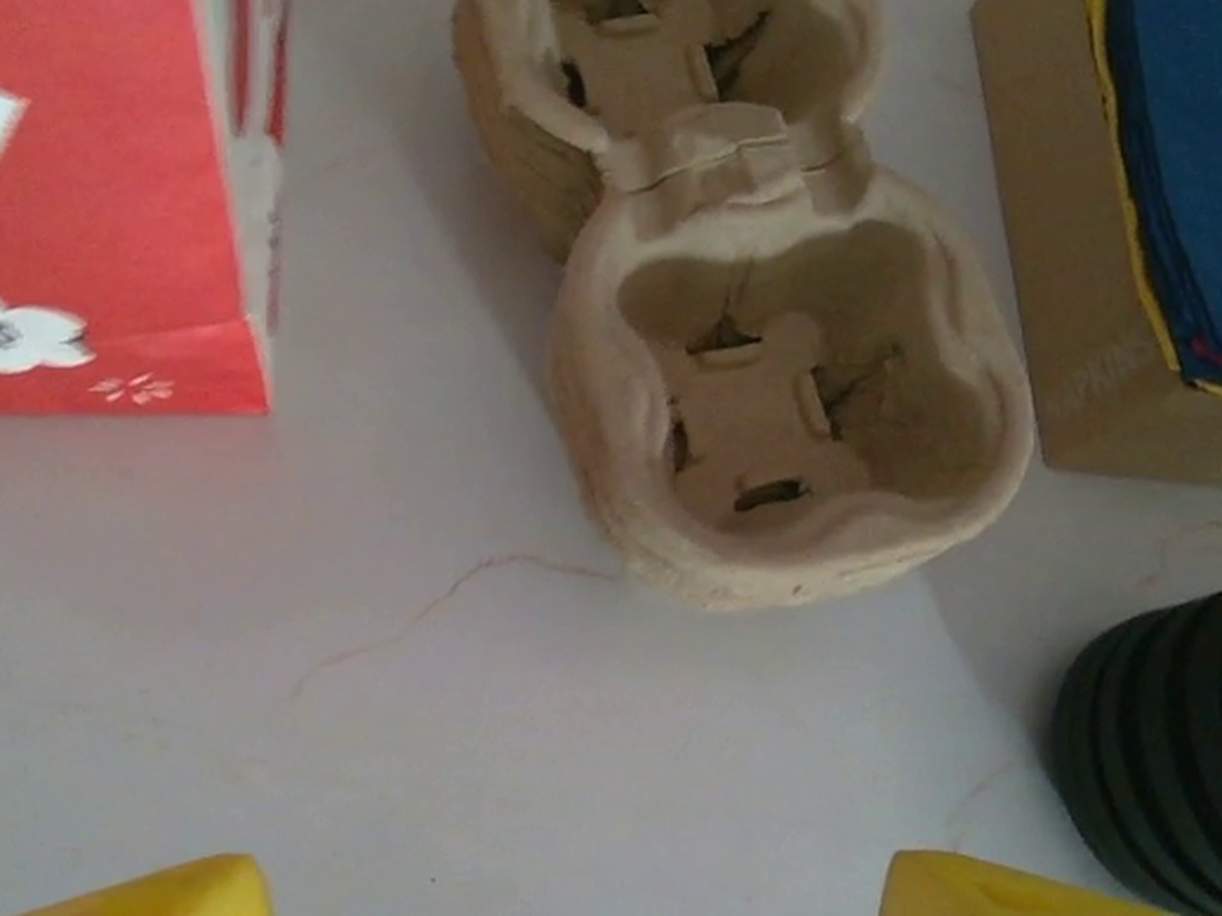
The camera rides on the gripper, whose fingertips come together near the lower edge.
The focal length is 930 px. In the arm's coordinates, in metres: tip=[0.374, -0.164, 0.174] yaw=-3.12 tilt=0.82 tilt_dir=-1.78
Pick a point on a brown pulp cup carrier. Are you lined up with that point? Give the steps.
Brown pulp cup carrier: pixel (785, 375)
Where the gripper would land, going straight down: (431, 896)
Offset right in the picture ~ 0.088 m
Offset up in the picture ~ 0.136 m
Picture right, in the arm's axes = (cos(yaw), sin(yaw)) = (cos(-3.12), sin(-3.12)) = (-1.000, -0.022)
Picture up, in the arm's axes = (-sin(yaw), cos(yaw)) = (0.022, -1.000)
Move = offset right * picture right + offset up * picture up = 0.088 * (-1.000, -0.022) + 0.136 * (0.022, -1.000) = (-0.085, -0.138) m
Goal = tip + move = (0.374, -0.164) + (-0.085, -0.138) = (0.289, -0.302) m
Length of the move = sqrt((-0.085)**2 + (-0.138)**2) = 0.162 m
Lined up (within 0.02 m)? 0.162 >= 0.02, so no
